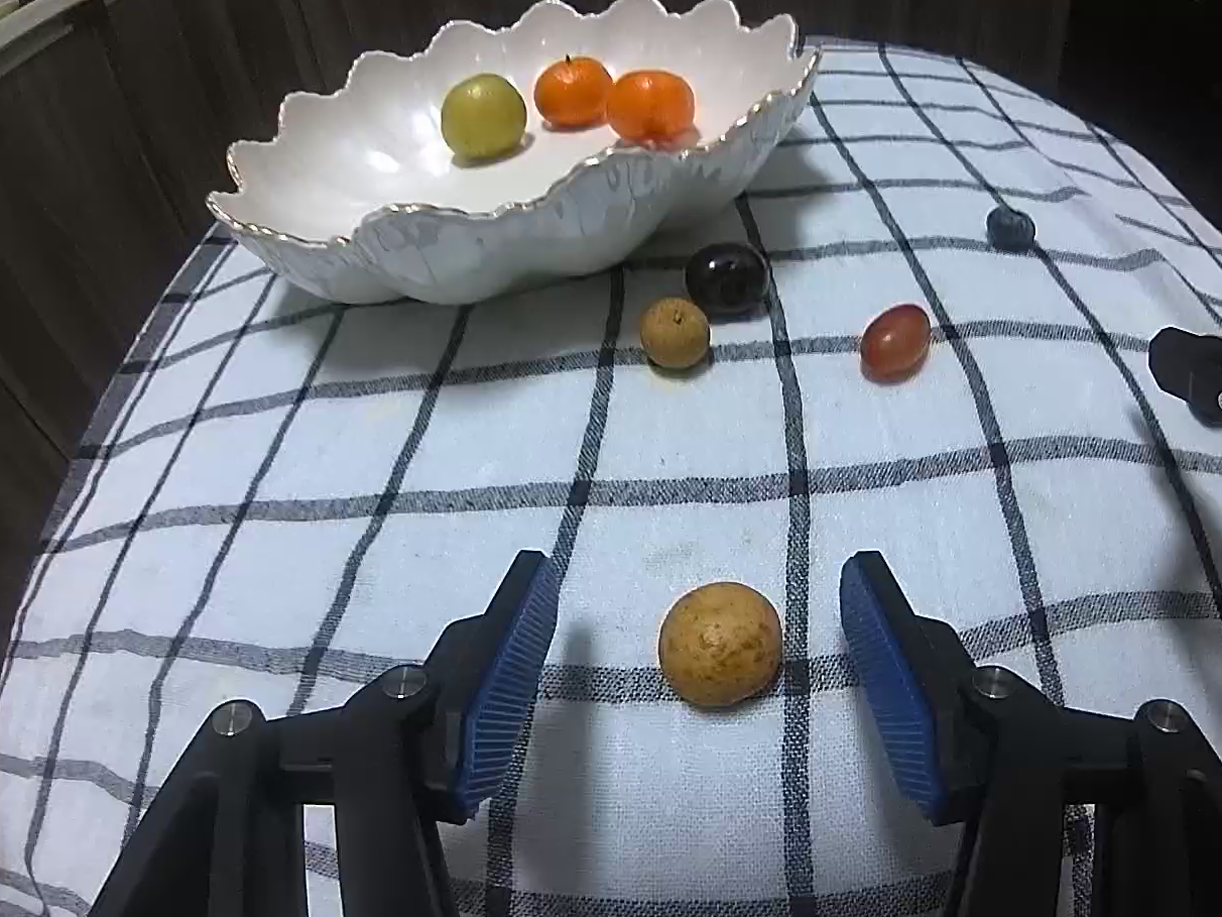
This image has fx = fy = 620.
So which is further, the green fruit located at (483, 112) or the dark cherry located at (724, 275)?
the green fruit

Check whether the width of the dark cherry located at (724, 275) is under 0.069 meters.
yes

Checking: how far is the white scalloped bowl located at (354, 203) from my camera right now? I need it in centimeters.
about 28.2 centimeters

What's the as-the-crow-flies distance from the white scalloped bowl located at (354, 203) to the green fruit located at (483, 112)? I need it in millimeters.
about 84 millimeters

